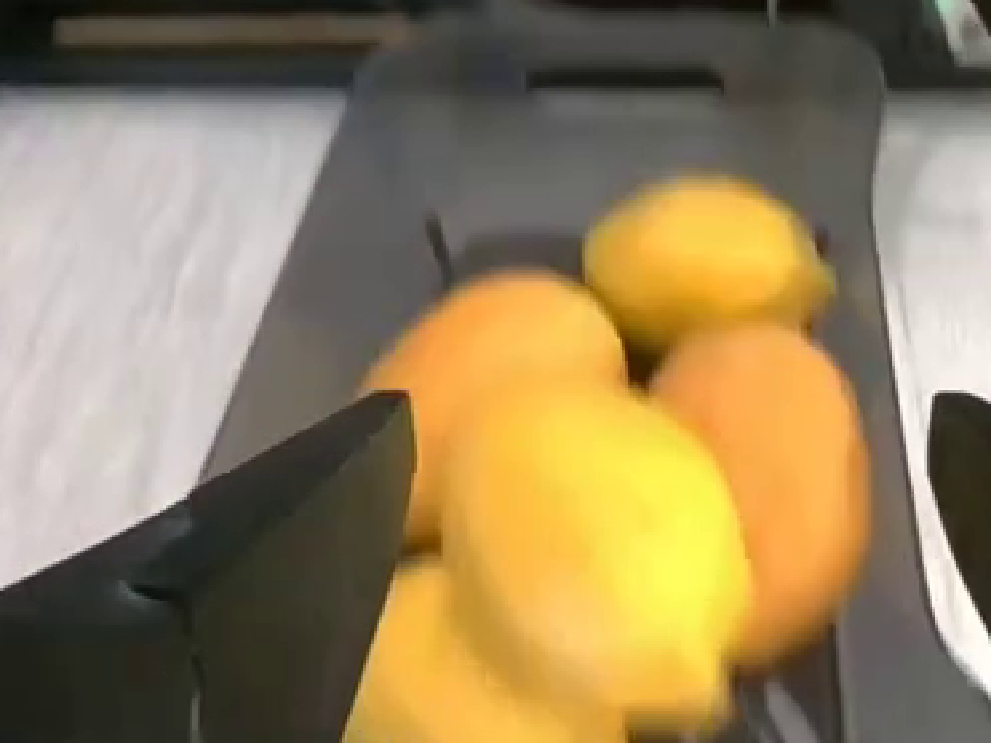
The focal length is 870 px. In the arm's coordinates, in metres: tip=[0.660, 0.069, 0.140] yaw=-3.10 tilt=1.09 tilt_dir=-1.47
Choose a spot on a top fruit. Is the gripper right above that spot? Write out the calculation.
Top fruit: at (597, 551)
Going straight down, the gripper lands at: (688, 567)
Offset right in the picture ≈ -0.015 m
Offset up in the picture ≈ 0.002 m
Picture right, in the arm's axes = (cos(yaw), sin(yaw)) = (cos(-3.10), sin(-3.10)) = (-0.999, -0.042)
Picture up, in the arm's axes = (-sin(yaw), cos(yaw)) = (0.042, -0.999)
Move = offset right × picture right + offset up × picture up = -0.015 × (-0.999, -0.042) + 0.002 × (0.042, -0.999) = (0.015, -0.001) m
Goal = tip + move = (0.660, 0.069) + (0.015, -0.001) = (0.675, 0.068) m
Length of the move = √(0.015² + (-0.001)²) = 0.015 m
Lined up (within 0.02 m)? 0.015 < 0.02, so yes
